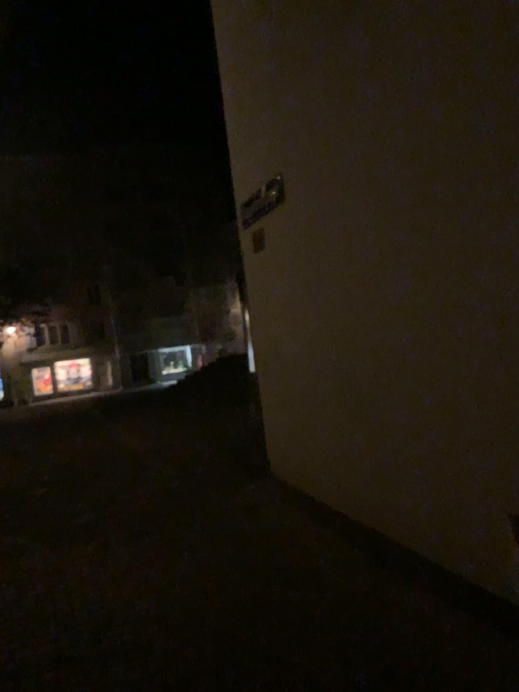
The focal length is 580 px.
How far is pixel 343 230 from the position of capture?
347 cm

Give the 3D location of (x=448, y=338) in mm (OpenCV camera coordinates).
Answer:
(890, -3, 2727)

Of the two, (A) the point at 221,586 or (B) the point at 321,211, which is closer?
(A) the point at 221,586

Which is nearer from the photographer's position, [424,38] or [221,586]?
[424,38]

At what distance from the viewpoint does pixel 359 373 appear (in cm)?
351

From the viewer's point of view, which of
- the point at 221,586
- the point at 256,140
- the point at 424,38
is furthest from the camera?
the point at 256,140

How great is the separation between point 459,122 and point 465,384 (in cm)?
114

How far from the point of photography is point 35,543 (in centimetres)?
468

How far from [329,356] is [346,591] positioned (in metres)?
1.42

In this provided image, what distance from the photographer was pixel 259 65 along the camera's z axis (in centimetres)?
431

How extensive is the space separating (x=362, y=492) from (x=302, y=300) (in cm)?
136

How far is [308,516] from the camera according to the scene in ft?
14.3

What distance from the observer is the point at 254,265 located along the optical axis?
488cm

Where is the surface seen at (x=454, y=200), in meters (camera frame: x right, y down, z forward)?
(0.86, -0.61, 2.57)

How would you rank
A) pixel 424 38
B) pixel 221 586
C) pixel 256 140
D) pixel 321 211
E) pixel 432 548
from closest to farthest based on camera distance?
1. pixel 424 38
2. pixel 432 548
3. pixel 221 586
4. pixel 321 211
5. pixel 256 140

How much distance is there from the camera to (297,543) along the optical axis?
3.89 meters

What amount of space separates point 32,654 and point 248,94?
405 cm

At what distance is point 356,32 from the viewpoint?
3.10 m

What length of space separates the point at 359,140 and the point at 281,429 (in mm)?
2469

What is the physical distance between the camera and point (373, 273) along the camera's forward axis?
10.6ft

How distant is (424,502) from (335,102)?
2281 millimetres

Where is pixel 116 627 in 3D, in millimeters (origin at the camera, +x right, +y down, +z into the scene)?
(-768, 1562, 3156)
